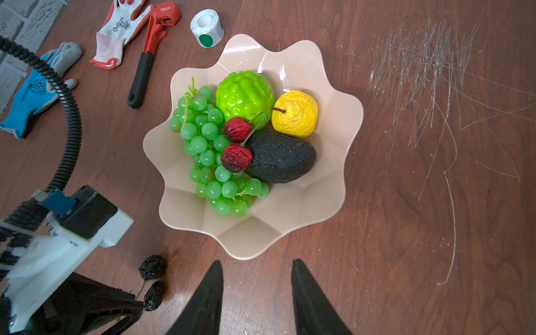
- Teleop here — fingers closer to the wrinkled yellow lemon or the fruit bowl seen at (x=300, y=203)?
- Relative to the fingertips, the closer of the wrinkled yellow lemon and the fruit bowl is the fruit bowl.
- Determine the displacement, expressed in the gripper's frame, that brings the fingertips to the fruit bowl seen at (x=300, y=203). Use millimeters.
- In the end effector's own frame, reaching the fruit bowl seen at (x=300, y=203) takes a move of 49mm to the right, 42mm down and 104mm forward.
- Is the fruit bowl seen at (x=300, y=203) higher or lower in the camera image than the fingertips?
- The fruit bowl seen at (x=300, y=203) is higher in the camera image.
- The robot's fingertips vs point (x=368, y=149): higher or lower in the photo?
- The robot's fingertips are lower in the photo.
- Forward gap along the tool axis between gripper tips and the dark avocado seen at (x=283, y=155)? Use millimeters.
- The along-axis distance from the fingertips to the dark avocado seen at (x=283, y=155) works out to 120mm.
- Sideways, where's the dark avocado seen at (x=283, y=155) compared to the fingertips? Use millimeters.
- With respect to the gripper tips, the lateral displacement of the dark avocado seen at (x=283, y=155) is 30mm to the right.
